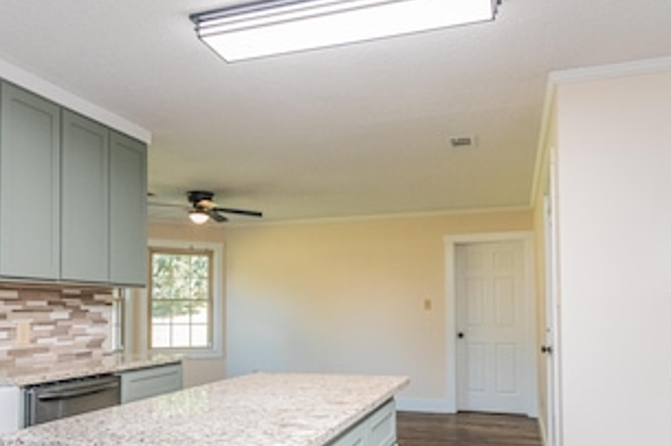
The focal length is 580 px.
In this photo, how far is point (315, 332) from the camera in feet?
22.6

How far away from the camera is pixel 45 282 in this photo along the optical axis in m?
3.00

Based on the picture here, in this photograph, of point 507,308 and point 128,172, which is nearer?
point 128,172

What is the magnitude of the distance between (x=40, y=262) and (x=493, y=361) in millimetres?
5002

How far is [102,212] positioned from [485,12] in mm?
2363

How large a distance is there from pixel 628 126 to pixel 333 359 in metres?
4.60

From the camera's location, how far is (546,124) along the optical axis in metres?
3.68

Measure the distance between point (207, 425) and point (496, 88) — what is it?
2.47m

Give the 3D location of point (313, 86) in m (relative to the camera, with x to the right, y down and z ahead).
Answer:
(-0.12, -0.68, 3.16)

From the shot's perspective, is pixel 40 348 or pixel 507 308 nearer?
pixel 40 348

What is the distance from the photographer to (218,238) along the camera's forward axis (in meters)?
7.26

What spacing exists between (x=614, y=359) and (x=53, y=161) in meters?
3.04

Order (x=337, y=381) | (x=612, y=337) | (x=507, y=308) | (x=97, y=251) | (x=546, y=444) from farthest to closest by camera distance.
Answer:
1. (x=507, y=308)
2. (x=546, y=444)
3. (x=97, y=251)
4. (x=612, y=337)
5. (x=337, y=381)

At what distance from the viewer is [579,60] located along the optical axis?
294 centimetres

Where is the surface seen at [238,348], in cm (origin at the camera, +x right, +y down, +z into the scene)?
(-123, 160, 712)

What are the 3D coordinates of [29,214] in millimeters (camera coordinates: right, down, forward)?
(-1536, -28, 2894)

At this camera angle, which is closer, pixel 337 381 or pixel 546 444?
pixel 337 381

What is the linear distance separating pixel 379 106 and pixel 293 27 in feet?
3.69

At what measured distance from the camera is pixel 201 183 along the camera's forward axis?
531 centimetres

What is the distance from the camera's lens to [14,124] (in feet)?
9.43

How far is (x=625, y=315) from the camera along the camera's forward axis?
9.32 ft

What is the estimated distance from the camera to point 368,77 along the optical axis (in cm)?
307

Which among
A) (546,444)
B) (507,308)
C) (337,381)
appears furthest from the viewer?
(507,308)
